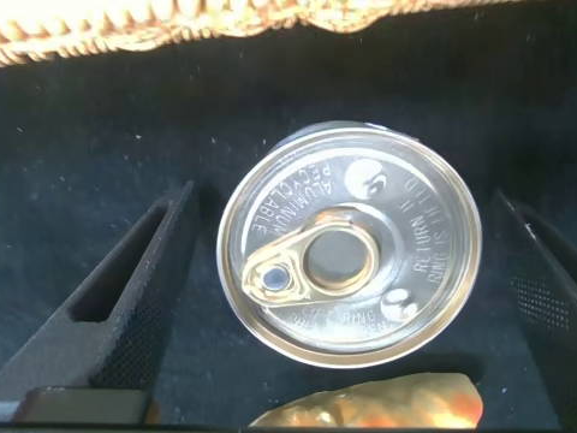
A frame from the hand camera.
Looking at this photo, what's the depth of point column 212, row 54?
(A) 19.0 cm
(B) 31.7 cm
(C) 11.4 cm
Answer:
C
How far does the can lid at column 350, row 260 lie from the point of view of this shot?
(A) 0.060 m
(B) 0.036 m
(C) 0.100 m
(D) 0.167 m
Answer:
C
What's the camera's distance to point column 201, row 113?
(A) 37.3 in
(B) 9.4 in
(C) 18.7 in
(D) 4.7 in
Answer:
D
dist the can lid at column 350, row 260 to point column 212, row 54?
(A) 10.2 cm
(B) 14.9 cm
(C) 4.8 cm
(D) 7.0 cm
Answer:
D
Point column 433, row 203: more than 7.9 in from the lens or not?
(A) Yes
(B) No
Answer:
B
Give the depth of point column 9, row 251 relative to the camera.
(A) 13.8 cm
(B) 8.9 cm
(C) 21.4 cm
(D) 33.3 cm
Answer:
A
